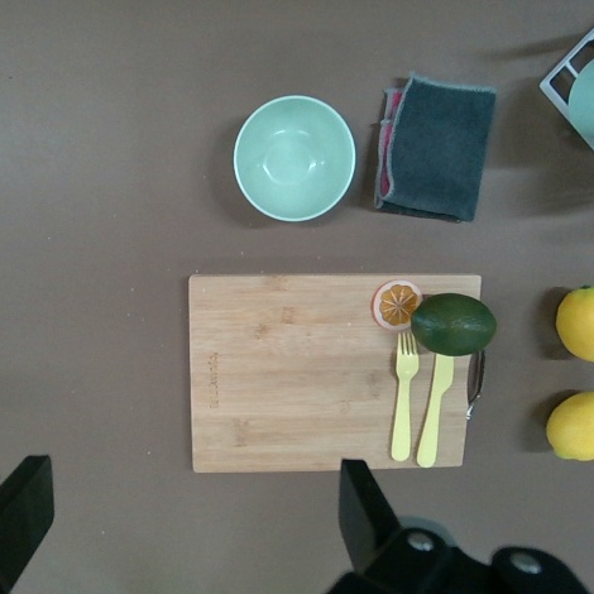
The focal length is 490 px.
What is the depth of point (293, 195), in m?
0.518
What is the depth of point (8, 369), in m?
0.568
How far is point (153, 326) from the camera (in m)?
0.563
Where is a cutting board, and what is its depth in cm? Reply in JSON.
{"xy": [293, 359], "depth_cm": 56.1}
